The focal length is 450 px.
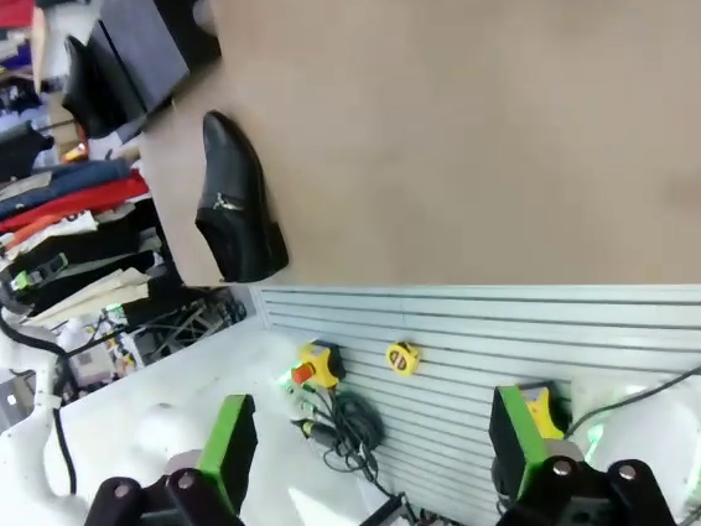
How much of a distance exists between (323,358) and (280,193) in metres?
0.41

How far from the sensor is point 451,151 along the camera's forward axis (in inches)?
16.10

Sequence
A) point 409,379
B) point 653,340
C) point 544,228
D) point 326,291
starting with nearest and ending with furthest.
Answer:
point 544,228, point 653,340, point 409,379, point 326,291

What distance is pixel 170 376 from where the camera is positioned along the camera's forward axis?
1.91 meters

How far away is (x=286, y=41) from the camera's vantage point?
1.686 ft

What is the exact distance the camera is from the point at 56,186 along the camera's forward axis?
1.53m

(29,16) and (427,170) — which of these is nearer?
(427,170)

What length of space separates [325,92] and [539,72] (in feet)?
0.85

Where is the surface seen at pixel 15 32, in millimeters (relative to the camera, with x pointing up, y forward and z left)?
(2063, 2817, 3008)

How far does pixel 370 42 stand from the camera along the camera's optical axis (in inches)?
16.78

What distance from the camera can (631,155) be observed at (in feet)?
0.94

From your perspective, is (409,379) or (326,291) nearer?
(409,379)

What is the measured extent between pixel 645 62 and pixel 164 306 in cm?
257.8

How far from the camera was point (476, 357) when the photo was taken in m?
0.66

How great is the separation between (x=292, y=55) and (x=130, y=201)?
159.9cm

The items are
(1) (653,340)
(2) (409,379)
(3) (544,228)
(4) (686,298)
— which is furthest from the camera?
(2) (409,379)

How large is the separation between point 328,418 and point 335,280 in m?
0.51

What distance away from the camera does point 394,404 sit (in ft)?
2.82

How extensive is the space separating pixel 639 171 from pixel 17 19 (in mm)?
4198

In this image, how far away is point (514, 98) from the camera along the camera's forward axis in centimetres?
34.2

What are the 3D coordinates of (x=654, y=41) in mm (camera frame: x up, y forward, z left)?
(160, 240, -215)

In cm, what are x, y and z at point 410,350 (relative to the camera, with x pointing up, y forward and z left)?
(-14.8, 74.5, -10.1)

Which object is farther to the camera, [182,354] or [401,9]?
[182,354]
